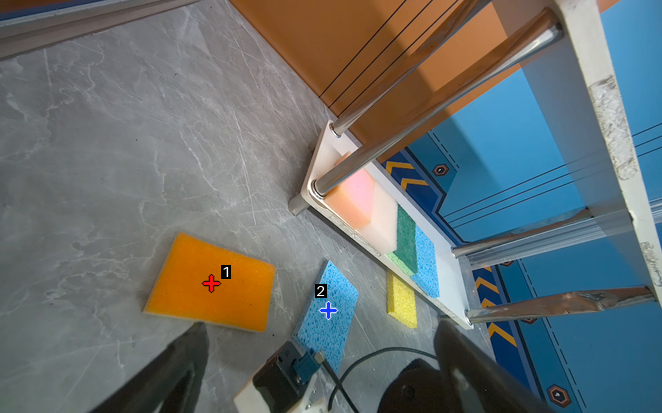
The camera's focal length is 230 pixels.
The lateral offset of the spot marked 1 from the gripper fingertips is 0.110 m left.
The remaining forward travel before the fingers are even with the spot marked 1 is 0.116 m.
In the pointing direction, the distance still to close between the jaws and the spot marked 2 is 0.165 m.
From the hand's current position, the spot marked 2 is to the right.
